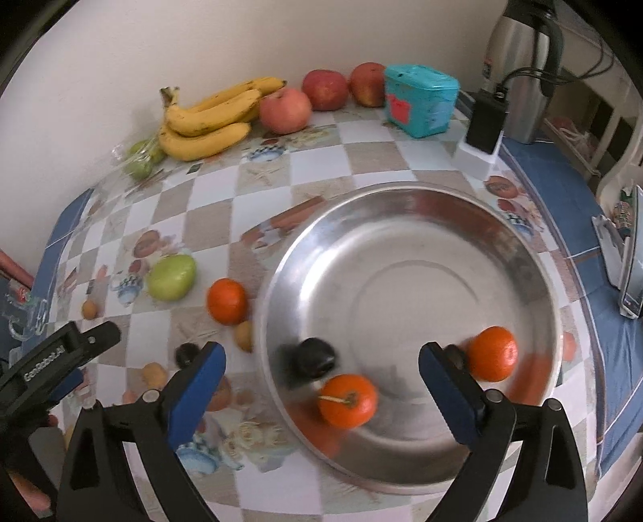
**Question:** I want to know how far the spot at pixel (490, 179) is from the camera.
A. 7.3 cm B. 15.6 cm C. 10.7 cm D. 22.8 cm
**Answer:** D.

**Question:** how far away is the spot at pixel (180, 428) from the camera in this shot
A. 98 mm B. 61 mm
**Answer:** B.

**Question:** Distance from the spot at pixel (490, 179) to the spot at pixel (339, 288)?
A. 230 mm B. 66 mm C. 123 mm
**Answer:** A.

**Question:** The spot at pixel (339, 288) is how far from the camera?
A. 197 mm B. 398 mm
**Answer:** A.

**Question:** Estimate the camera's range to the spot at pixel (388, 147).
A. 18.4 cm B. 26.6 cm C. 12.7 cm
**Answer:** B.

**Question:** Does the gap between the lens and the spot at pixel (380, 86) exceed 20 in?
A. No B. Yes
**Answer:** A.

